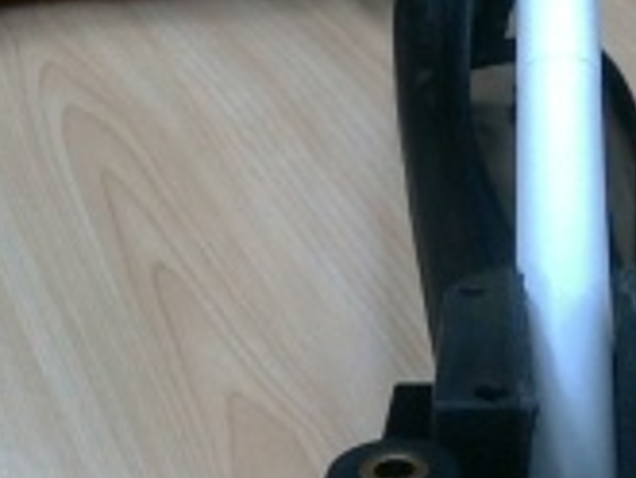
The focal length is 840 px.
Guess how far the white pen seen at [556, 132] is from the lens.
Somewhere near 13.0 centimetres.
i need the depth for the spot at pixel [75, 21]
Maybe 39.5 centimetres.
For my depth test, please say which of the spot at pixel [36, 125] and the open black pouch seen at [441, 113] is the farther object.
That would be the spot at pixel [36, 125].
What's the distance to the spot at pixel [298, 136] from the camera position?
Roughly 34.8 centimetres.
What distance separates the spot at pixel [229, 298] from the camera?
29.8 centimetres or so.
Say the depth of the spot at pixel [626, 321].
I'd estimate 9.2 centimetres.
